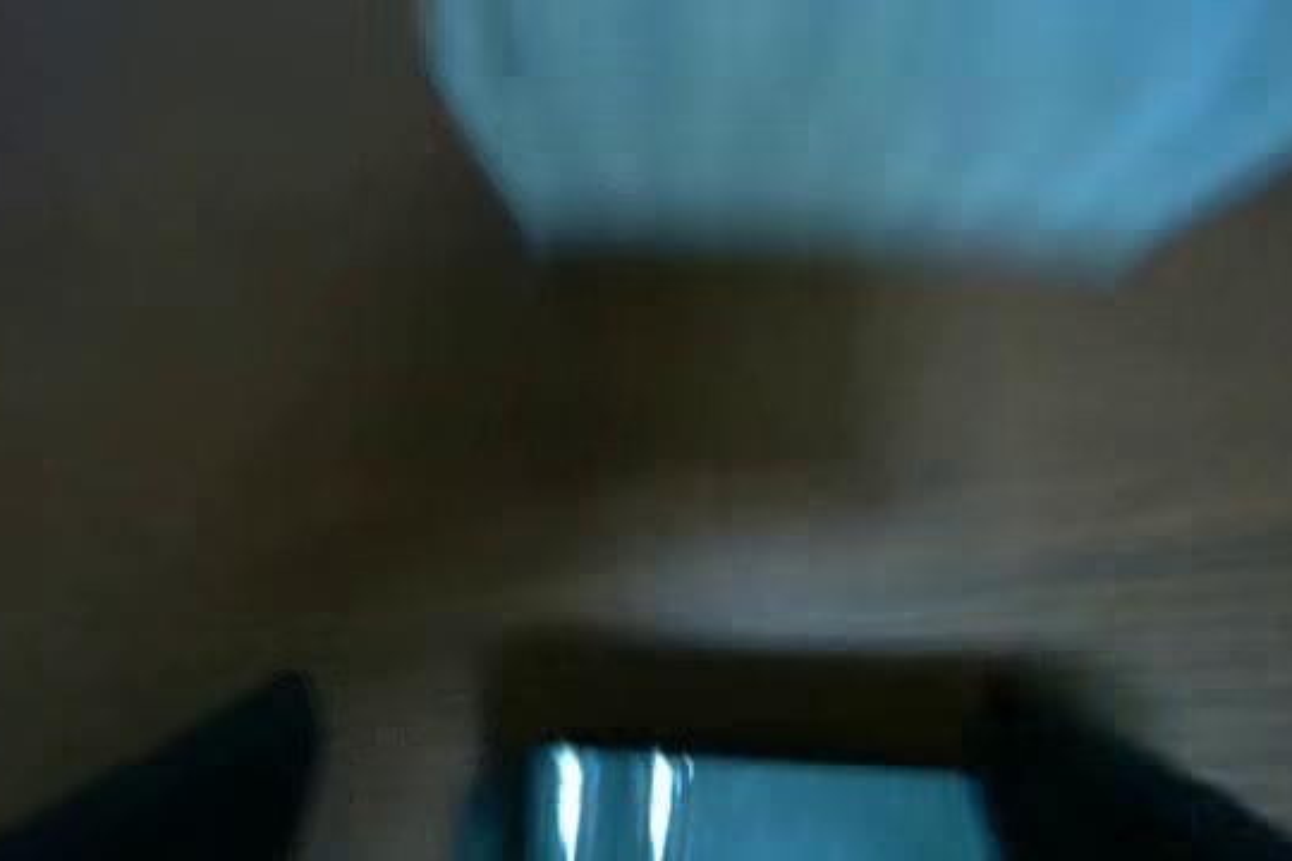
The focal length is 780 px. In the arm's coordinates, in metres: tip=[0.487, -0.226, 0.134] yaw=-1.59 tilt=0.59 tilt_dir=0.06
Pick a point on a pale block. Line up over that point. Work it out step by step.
Pale block: at (896, 108)
Going straight down, the gripper lands at: (672, 610)
Error right in the image ≈ 0.052 m
Error up in the image ≈ 0.125 m
Image right, in the arm's axes = (cos(yaw), sin(yaw)) = (cos(-1.59), sin(-1.59)) = (-0.019, -1.000)
Image up, in the arm's axes = (-sin(yaw), cos(yaw)) = (1.000, -0.019)
Move = error right * image right + error up * image up = 0.052 * (-0.019, -1.000) + 0.125 * (1.000, -0.019) = (0.124, -0.054) m
New position = tip + move = (0.487, -0.226) + (0.124, -0.054) = (0.611, -0.280) m
Length of the move = sqrt(0.124^2 + (-0.054)^2) = 0.135 m
Already lined up (within 0.02 m)? 0.135 >= 0.02, so no
